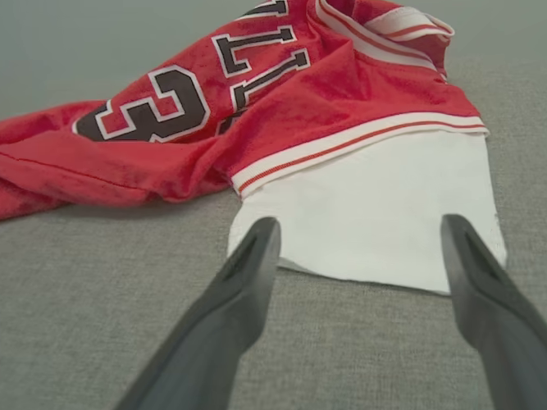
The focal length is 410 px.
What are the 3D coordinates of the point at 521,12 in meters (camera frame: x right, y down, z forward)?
(0.382, -0.300, 0.561)

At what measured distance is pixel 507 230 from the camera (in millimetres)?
186

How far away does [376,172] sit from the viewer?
22.5 cm

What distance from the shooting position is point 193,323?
0.258 ft

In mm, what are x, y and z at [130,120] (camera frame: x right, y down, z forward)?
(-87, -53, 270)

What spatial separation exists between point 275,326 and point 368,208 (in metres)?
0.077

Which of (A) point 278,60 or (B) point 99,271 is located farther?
(A) point 278,60

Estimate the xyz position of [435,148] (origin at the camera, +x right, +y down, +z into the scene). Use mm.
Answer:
(96, -34, 229)

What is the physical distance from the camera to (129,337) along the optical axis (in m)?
0.196

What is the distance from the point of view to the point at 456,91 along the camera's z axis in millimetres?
262

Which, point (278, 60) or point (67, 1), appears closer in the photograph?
point (278, 60)

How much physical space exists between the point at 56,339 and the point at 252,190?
0.378 feet

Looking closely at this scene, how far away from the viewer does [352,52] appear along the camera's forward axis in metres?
0.271

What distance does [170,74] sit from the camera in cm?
27.1

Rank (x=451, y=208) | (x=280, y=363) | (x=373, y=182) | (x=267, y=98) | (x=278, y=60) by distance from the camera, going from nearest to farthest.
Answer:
1. (x=280, y=363)
2. (x=451, y=208)
3. (x=373, y=182)
4. (x=267, y=98)
5. (x=278, y=60)

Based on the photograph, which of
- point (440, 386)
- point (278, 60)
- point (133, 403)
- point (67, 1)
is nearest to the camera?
point (133, 403)

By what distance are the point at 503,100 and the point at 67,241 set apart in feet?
0.996

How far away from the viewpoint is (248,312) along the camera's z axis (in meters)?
0.085

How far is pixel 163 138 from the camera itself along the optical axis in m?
0.270

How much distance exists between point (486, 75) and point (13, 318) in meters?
0.361

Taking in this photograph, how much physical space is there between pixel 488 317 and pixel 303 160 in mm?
172

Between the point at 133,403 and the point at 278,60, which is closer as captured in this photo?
the point at 133,403

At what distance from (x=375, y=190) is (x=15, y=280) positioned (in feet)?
0.653
